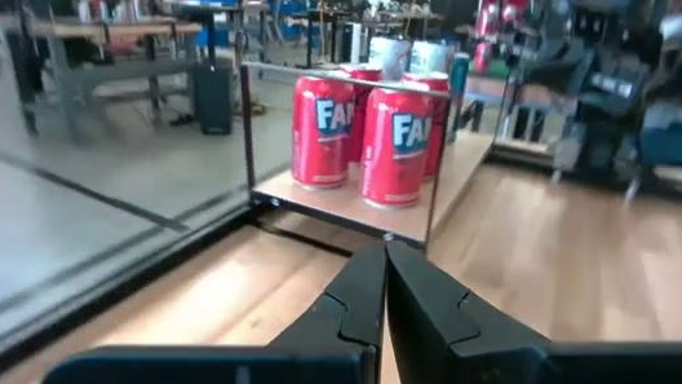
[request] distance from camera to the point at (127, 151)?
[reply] 318.4 centimeters
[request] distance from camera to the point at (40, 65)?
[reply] 330.4 centimeters
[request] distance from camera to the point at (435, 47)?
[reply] 54.8 centimeters
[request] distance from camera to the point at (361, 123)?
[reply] 47.6 centimeters
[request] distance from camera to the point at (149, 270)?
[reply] 37.0 centimeters
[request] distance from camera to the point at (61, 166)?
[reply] 286.4 centimeters
